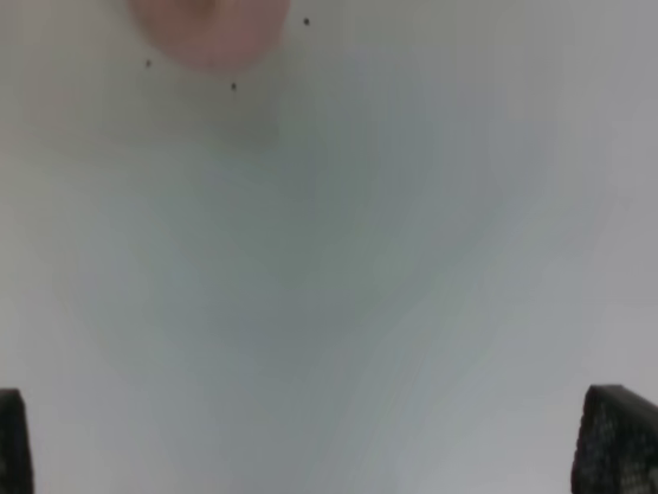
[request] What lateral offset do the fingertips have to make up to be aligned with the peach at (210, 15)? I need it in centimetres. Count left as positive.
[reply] 2.4
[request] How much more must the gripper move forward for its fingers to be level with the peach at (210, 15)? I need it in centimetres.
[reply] 19.3
